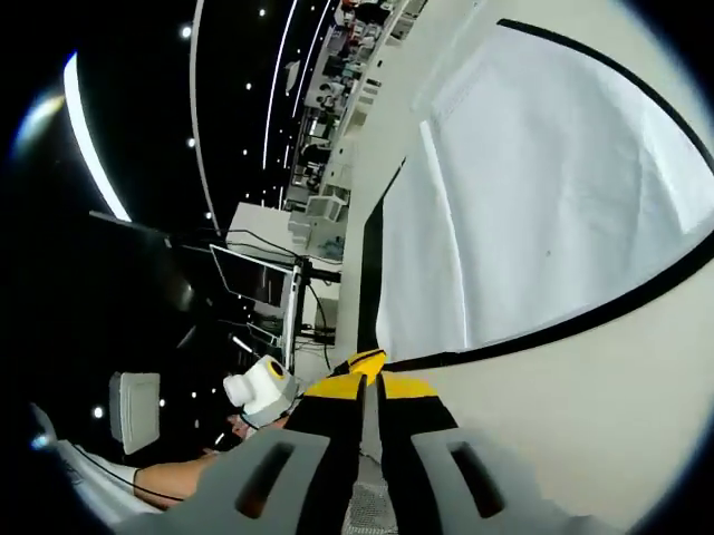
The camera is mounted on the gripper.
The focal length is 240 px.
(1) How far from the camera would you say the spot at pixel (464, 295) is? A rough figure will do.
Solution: ~17cm.
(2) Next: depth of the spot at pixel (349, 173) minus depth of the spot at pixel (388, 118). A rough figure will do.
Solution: ~216cm.
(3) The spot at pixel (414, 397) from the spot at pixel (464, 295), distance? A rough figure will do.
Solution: ~11cm.
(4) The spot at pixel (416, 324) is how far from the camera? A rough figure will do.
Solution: ~23cm.
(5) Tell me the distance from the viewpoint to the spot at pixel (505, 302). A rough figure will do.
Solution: ~13cm.
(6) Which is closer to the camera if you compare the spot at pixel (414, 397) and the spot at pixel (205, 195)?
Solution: The spot at pixel (414, 397).
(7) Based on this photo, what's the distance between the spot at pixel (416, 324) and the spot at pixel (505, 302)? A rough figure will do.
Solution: ~11cm.
